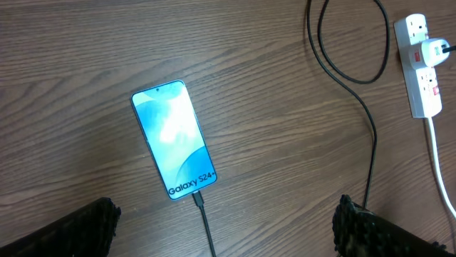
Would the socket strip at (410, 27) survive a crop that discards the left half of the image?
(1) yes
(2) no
1
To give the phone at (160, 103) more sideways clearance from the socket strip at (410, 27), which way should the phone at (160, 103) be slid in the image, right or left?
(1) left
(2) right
1
